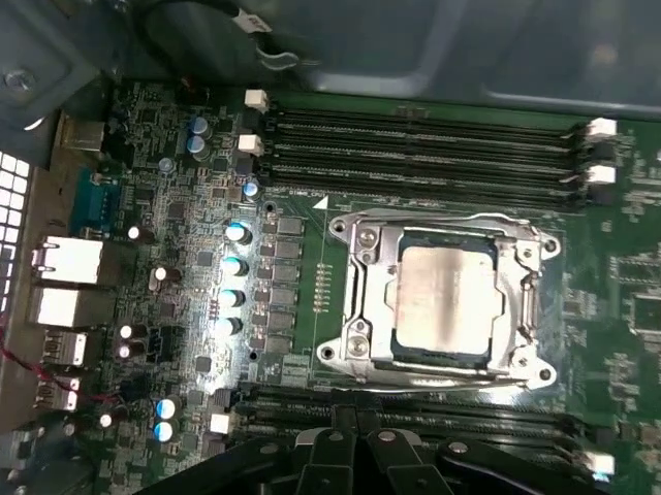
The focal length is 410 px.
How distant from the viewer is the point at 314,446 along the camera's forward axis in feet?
0.35

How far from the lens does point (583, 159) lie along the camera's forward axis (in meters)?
0.18

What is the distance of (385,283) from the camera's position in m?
0.18

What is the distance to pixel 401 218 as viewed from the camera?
0.18 m

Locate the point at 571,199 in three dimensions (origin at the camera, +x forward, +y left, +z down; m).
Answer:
(0.180, -0.107, -0.024)

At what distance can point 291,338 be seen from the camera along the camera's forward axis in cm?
18.1

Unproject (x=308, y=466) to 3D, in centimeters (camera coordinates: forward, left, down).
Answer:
(9.5, 0.5, 5.0)

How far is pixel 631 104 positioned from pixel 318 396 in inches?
7.53

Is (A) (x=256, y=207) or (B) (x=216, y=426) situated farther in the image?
(A) (x=256, y=207)

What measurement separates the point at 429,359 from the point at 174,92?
0.17 metres

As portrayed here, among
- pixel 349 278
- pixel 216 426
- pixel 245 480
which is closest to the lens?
pixel 245 480

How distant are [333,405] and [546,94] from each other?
16.2 centimetres

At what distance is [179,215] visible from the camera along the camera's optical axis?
188 millimetres

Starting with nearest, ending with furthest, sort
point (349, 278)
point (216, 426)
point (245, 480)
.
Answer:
point (245, 480) < point (216, 426) < point (349, 278)

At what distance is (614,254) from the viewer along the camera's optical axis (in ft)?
0.60

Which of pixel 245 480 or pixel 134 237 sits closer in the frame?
pixel 245 480

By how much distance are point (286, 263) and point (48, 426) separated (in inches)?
4.74

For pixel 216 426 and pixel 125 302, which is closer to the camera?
pixel 216 426

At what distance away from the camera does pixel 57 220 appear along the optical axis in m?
0.17

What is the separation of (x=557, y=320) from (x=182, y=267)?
0.559ft

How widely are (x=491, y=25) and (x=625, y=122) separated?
0.10m

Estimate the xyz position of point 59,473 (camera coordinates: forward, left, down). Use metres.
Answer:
(0.166, 0.112, 0.091)

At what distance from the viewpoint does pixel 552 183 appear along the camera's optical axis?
0.604 feet
